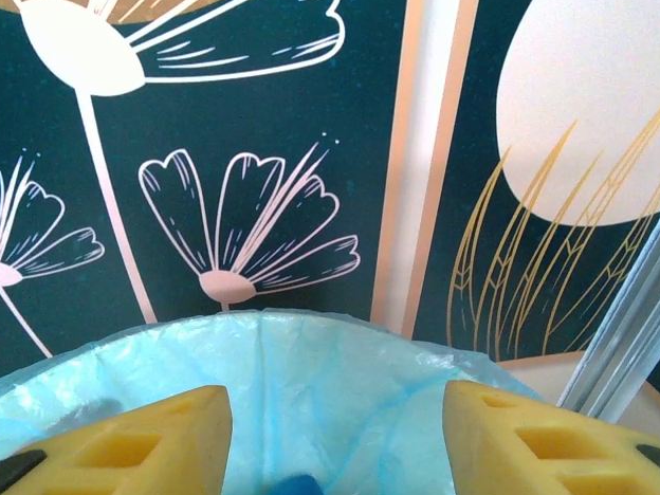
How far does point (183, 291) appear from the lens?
306mm

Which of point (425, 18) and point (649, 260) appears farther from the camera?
point (649, 260)

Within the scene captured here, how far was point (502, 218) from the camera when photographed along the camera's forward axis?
1.072 ft

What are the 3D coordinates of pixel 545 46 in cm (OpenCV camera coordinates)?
(13.2, -12.4, 25.7)

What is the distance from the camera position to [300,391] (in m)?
0.23

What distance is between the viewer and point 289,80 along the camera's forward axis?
23.9cm

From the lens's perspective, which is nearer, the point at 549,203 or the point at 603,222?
the point at 549,203

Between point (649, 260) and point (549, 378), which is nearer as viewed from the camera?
point (649, 260)

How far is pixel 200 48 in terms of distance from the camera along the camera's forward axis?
0.725 feet

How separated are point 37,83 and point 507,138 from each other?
0.932 ft

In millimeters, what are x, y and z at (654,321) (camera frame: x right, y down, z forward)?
(305, 69, 391)

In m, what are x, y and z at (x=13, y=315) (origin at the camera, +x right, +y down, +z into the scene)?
(-0.223, 0.048, 0.288)

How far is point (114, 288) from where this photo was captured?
0.29 meters

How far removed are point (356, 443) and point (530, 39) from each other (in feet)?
0.85

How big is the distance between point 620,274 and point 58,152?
0.46 m

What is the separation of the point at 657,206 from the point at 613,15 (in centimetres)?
17.8

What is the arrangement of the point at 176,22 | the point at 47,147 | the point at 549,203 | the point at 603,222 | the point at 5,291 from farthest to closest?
the point at 603,222, the point at 549,203, the point at 5,291, the point at 47,147, the point at 176,22

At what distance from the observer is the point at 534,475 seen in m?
0.06

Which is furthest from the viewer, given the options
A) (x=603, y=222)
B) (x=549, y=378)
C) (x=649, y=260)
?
(x=549, y=378)

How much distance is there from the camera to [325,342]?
8.39 inches

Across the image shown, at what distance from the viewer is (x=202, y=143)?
0.817 feet

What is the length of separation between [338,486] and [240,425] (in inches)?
2.71

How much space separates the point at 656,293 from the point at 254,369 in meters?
0.38
